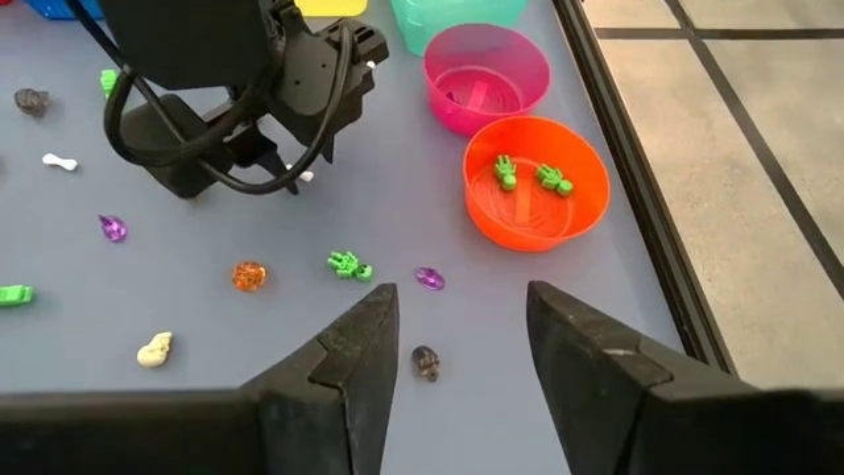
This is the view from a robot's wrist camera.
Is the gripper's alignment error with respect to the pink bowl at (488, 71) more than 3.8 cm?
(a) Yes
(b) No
a
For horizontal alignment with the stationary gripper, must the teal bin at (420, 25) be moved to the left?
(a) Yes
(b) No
b
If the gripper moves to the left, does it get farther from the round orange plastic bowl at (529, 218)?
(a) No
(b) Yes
b
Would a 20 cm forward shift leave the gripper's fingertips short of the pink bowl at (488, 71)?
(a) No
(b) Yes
b
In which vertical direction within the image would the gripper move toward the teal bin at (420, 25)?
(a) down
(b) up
b
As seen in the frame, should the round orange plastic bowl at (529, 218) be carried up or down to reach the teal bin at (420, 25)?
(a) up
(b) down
a
